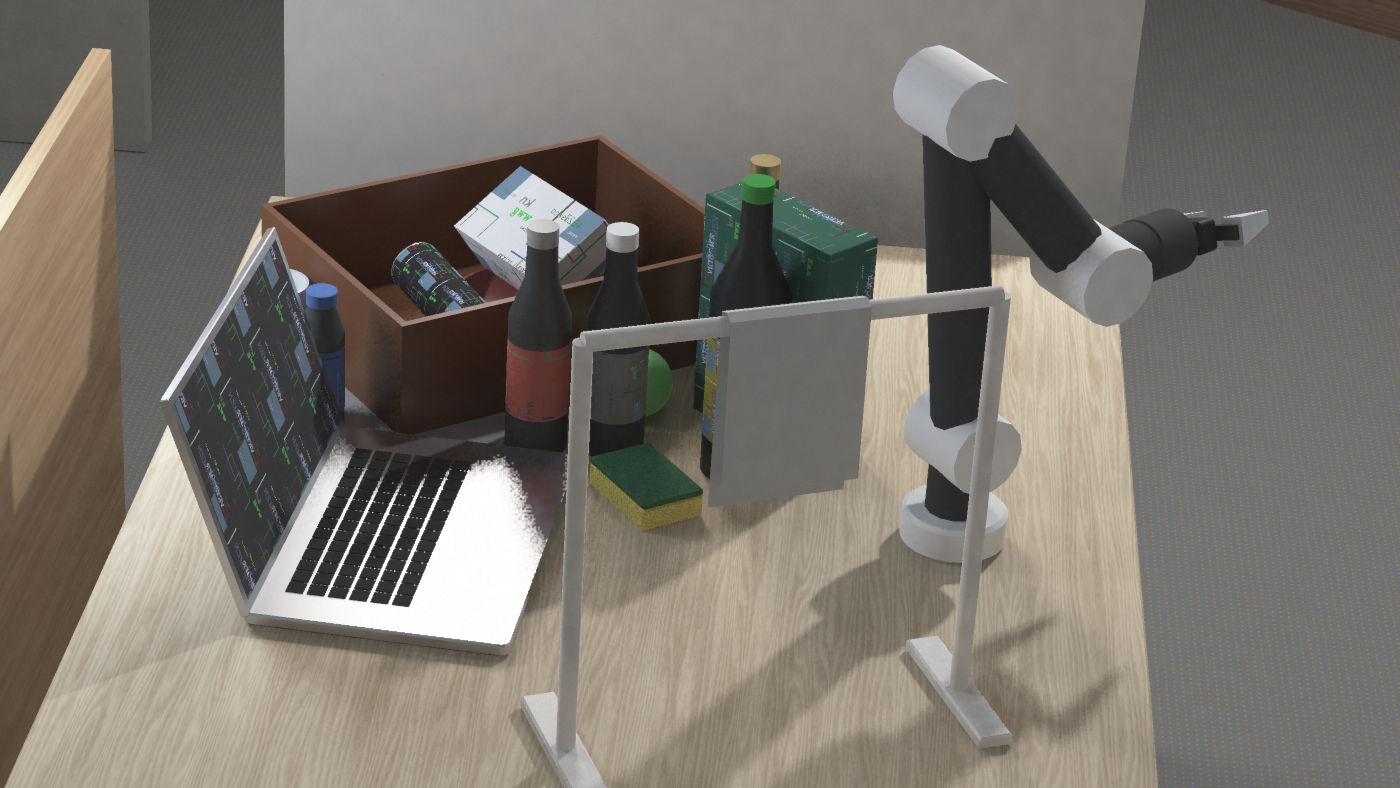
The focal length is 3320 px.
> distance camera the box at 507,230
334cm
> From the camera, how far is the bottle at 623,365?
312cm
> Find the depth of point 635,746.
275cm
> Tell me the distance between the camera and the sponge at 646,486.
307cm
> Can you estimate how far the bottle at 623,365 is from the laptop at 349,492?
28cm
